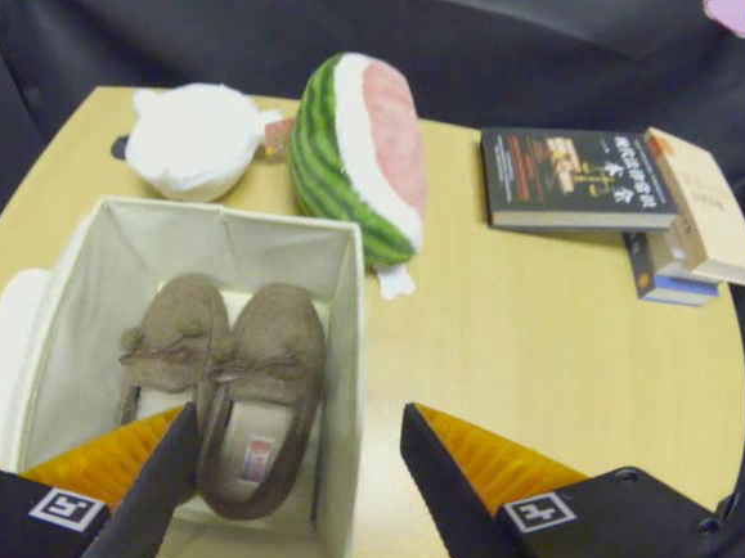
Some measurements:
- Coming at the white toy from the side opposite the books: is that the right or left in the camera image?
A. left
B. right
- A. left
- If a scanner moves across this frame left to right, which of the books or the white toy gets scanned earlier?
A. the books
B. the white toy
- B. the white toy
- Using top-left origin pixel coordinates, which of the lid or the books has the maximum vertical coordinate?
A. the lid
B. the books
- A. the lid
